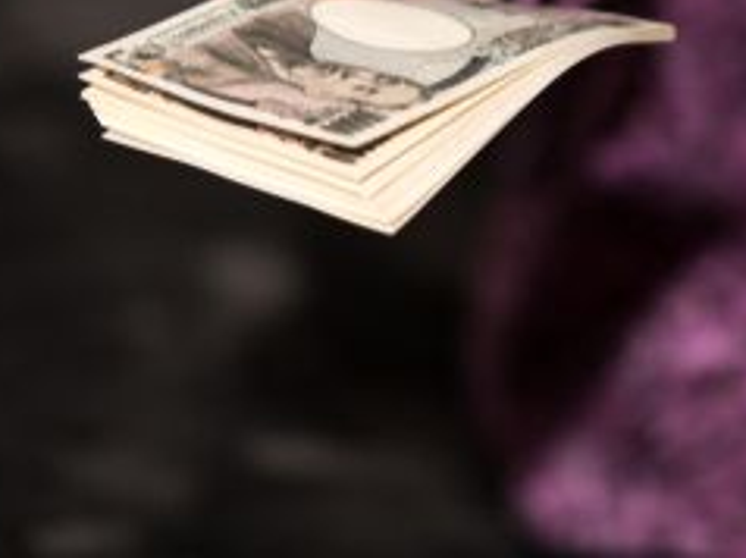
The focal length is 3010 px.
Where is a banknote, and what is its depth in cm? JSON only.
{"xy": [352, 54], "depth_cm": 75.1}
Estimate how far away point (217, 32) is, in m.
0.747
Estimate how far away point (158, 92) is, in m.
0.735
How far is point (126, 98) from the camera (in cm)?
73.9
